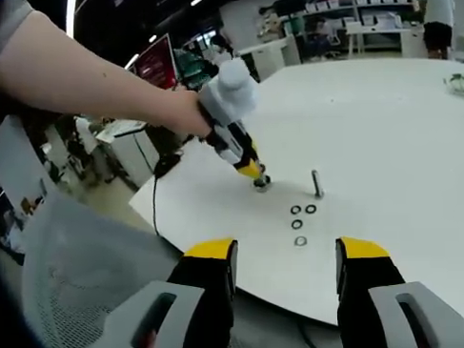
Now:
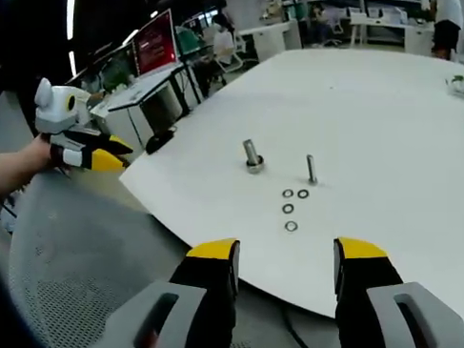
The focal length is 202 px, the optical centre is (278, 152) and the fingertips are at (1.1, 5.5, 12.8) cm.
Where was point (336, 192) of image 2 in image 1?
[343, 203]
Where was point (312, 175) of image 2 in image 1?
[318, 190]
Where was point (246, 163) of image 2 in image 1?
[253, 183]
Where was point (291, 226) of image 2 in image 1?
[300, 241]
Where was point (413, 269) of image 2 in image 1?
[422, 274]
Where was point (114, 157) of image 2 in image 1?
[123, 183]
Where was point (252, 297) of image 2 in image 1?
[268, 313]
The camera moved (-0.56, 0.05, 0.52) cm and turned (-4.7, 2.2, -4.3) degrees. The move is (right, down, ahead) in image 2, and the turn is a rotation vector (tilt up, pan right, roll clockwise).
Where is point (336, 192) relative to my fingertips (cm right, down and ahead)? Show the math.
Same point in image 1: (343, 203)
Lens distortion: small
Corrected for the turn = (343, 203) rotated by (4.7, -2.2, 4.3) degrees = (330, 190)
Disparity in x = 330 - 336 = -6 px, too small to triangulate
Depth by eye ≈ 31.2 cm
Right of the camera ≈ 9.4 cm
Down from the camera ≈ 6.5 cm
Offset = (right, down, depth) - fingertips = (9.4, 6.5, 31.2) - (1.1, 5.5, 12.8) = (8.3, 1.0, 18.4) cm
Would closing now pinch that exact spot? no
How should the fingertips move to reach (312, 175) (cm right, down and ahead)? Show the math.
Same point in image 1: (318, 190)
Lens distortion: small
Corrected for the turn = (318, 190) rotated by (4.7, -2.2, 4.3) degrees = (307, 175)
Disparity in x = 307 - 312 = -5 px, too small to triangulate
Depth by eye ≈ 32.8 cm
Right of the camera ≈ 5.5 cm
Down from the camera ≈ 3.9 cm
Offset = (right, down, depth) - fingertips = (5.5, 3.9, 32.8) - (1.1, 5.5, 12.8) = (4.4, -1.6, 20.0) cm
Would closing now pinch that exact spot? no
